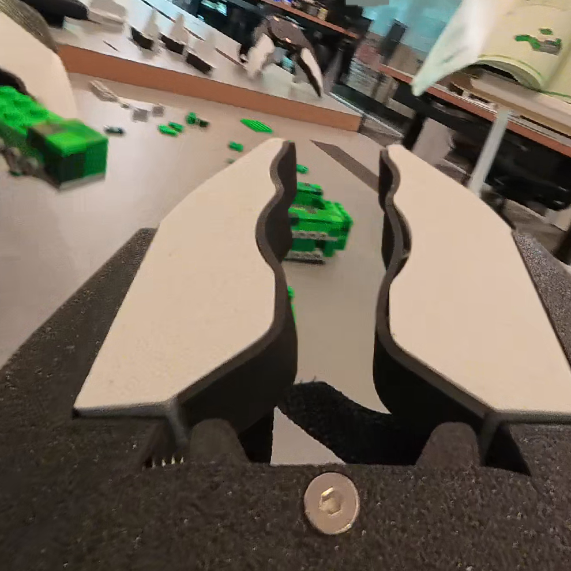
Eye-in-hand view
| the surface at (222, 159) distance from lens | 46 cm |
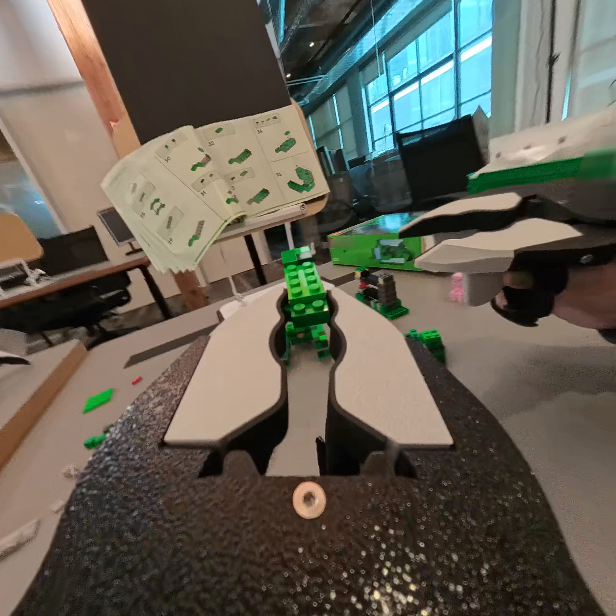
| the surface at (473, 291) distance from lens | 20 cm |
